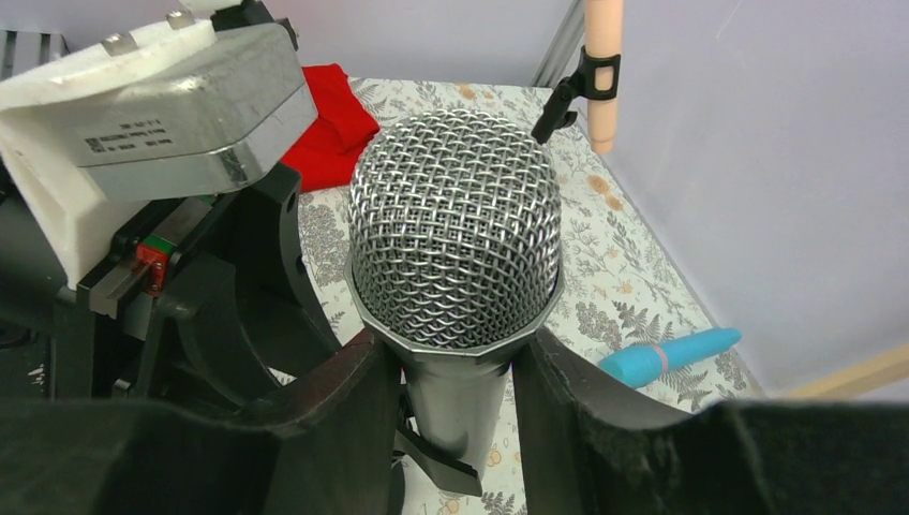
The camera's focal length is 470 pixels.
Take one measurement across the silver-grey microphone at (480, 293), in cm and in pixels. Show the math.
Real size ≈ 4.5 cm
Opposite edges: (350, 287), (556, 297)
Size in the image = √((556 − 350)² + (297 − 287)²) = 206 px
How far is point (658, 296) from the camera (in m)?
0.62
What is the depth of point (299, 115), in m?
0.12
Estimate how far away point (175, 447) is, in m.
0.04
